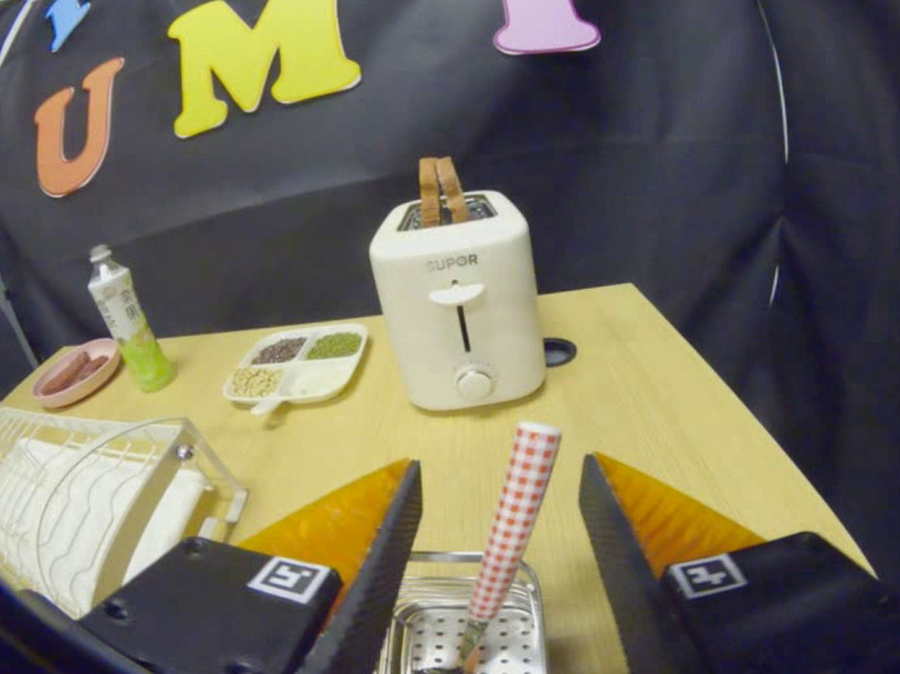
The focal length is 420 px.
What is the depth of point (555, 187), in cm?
60.0
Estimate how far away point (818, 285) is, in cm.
55.5
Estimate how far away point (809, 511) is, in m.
0.18
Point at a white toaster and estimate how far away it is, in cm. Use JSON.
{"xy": [453, 268], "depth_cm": 27.8}
